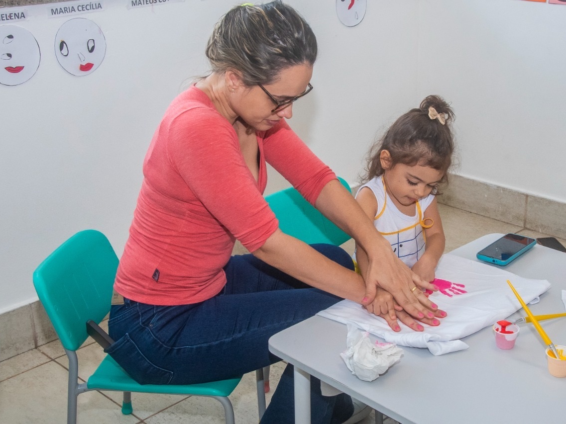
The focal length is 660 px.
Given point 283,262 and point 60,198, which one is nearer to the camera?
point 283,262

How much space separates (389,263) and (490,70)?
6.99ft

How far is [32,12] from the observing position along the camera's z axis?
2.16 metres

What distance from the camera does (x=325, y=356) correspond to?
1.21m

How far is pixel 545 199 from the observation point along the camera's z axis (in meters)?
3.27

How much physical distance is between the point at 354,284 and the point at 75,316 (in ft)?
2.17

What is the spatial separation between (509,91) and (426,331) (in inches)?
90.6

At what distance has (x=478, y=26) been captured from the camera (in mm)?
3295

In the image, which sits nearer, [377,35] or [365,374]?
[365,374]

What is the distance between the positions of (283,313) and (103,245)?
1.85 feet

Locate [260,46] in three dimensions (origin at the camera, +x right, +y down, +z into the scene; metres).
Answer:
(-0.05, -0.34, 1.37)

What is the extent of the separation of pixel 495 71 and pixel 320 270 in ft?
7.34

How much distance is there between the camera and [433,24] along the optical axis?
349 centimetres

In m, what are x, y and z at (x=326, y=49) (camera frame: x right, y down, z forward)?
(0.20, -0.77, 3.12)

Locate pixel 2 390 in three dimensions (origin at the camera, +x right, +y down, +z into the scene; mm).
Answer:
(-971, 620, 2266)

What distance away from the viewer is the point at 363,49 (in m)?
3.29

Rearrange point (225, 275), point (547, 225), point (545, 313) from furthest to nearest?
point (547, 225) → point (225, 275) → point (545, 313)

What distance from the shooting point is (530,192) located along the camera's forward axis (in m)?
3.33

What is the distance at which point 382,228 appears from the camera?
6.22 ft

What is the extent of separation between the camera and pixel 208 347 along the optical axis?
1.46 m

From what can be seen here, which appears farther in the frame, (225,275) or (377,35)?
(377,35)

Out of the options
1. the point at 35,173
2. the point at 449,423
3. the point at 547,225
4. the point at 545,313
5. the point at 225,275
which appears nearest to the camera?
the point at 449,423

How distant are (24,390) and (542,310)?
174cm
